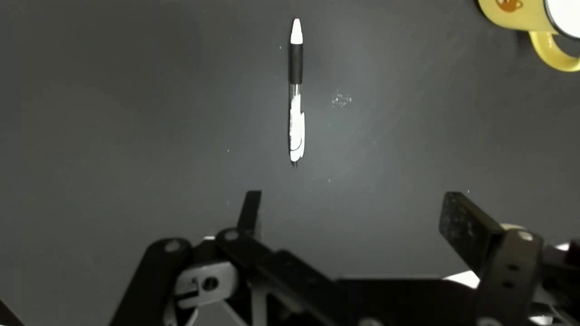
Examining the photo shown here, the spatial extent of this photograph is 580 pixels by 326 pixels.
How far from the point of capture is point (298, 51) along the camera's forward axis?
294 mm

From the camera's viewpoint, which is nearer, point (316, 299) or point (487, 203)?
point (316, 299)

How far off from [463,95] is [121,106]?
1.088 feet

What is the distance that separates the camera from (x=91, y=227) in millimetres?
353

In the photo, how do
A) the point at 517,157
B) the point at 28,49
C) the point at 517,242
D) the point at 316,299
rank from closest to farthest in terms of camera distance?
the point at 316,299, the point at 517,242, the point at 28,49, the point at 517,157

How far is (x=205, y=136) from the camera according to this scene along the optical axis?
325 mm

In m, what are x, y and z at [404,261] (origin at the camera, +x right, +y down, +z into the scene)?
(0.146, 0.126, 0.429)

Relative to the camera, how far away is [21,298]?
1.258 feet

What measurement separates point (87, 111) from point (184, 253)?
0.856 feet

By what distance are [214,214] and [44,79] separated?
0.197m

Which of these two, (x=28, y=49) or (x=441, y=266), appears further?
(x=441, y=266)

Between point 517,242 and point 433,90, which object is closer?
point 517,242

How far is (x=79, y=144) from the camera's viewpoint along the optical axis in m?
0.314

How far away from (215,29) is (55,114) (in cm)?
16.5

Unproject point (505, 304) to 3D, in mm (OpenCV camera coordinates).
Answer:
(48, 32, 75)

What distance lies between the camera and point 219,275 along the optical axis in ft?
0.368

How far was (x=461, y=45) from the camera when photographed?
0.315 m

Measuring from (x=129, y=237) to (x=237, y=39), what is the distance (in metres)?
0.242

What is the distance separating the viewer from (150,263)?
9.8 centimetres

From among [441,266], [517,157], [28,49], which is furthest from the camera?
[441,266]

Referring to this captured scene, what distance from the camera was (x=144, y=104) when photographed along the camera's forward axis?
0.305 meters

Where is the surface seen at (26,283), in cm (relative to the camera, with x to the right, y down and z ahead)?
(-29.9, 13.4, 37.5)
